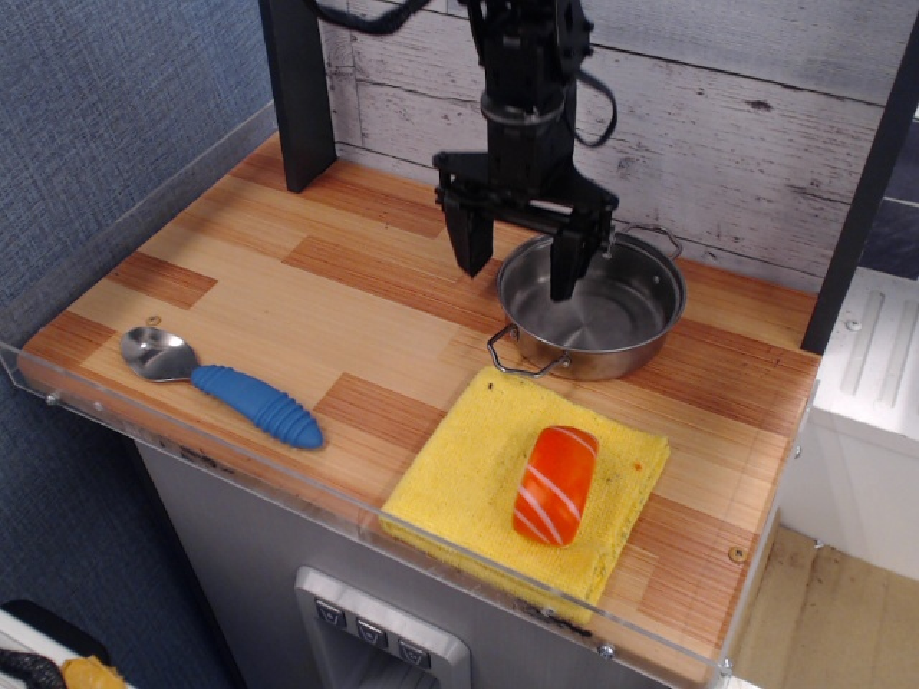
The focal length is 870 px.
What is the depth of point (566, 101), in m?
0.427
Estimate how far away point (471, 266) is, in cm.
48.8
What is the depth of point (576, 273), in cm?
45.3
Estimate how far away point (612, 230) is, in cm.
44.0
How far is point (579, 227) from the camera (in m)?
0.437
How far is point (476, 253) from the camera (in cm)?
48.8
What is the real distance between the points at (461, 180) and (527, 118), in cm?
7.3
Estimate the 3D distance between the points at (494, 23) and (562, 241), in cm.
10.9
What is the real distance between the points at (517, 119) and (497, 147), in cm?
2.7
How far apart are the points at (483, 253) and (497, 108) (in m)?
0.108
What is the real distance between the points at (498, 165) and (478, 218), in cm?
5.0
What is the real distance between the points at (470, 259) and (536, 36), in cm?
13.6
